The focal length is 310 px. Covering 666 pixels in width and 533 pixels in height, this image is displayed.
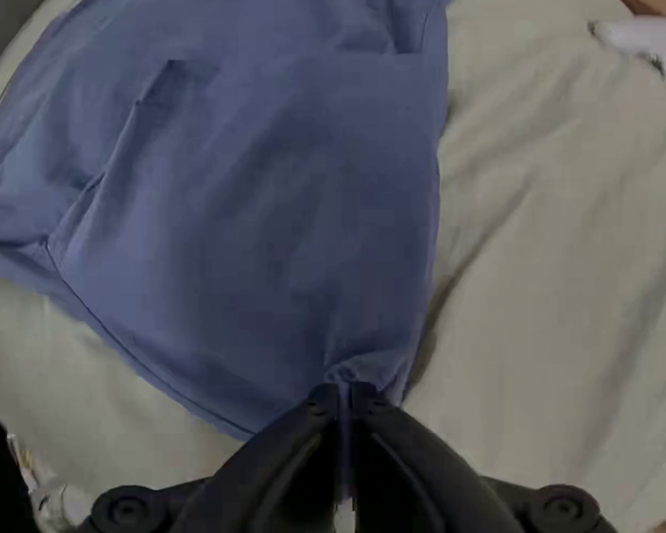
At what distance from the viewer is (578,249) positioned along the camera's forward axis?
0.116 m

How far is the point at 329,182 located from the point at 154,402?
14.2cm

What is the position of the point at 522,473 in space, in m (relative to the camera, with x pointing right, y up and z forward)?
(0.086, -0.095, 0.101)

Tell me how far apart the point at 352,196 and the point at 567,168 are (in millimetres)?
116

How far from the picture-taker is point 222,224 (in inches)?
5.41

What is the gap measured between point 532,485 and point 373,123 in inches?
7.57

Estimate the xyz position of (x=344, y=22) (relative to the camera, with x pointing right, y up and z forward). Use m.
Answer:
(0.006, 0.147, 0.145)

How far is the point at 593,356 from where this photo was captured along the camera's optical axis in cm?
10.6

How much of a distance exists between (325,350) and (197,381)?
64 mm

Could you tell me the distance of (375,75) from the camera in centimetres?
14.0

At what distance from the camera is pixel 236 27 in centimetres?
15.7

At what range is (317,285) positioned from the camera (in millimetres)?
128

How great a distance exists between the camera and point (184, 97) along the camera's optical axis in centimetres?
15.6

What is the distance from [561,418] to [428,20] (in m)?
0.233

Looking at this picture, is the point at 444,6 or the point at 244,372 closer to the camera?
the point at 244,372

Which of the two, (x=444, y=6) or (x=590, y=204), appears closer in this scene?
(x=590, y=204)

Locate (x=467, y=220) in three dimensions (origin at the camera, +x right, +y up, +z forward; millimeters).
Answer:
(60, 20, 125)

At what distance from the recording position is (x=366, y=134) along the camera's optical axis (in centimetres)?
13.6

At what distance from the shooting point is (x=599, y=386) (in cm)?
10.2

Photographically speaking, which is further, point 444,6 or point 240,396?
point 444,6

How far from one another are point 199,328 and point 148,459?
0.087 metres
